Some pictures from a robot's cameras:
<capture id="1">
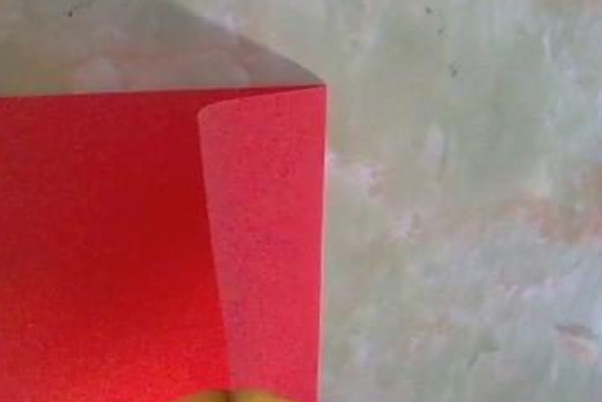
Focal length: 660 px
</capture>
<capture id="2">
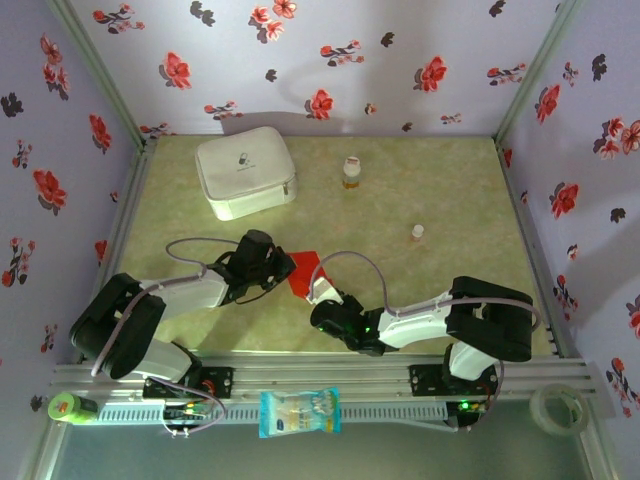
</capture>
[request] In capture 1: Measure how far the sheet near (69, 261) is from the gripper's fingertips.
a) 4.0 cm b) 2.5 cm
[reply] a
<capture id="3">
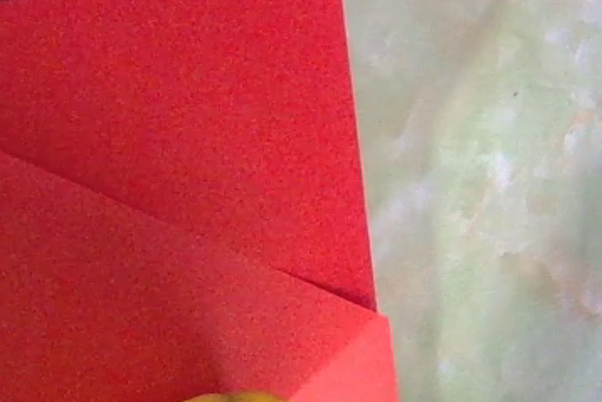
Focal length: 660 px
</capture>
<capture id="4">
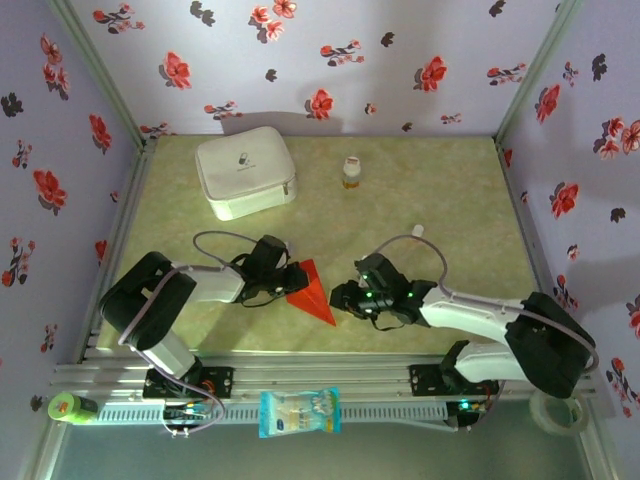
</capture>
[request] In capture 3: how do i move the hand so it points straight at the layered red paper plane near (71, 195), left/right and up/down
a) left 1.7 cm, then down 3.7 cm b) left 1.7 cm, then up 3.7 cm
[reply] b
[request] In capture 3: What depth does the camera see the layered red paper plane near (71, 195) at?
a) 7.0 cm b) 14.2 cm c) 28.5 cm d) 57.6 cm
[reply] a
